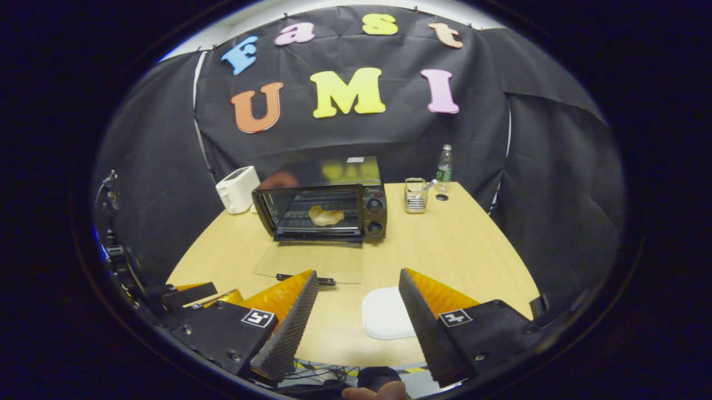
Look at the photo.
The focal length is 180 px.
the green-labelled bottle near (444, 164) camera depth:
65 cm.
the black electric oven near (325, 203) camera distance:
57 cm.
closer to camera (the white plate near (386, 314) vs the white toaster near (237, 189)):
The white plate.
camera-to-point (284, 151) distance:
83 cm.
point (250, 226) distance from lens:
57 cm.
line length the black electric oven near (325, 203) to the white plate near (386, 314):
42 cm.
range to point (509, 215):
77 cm.
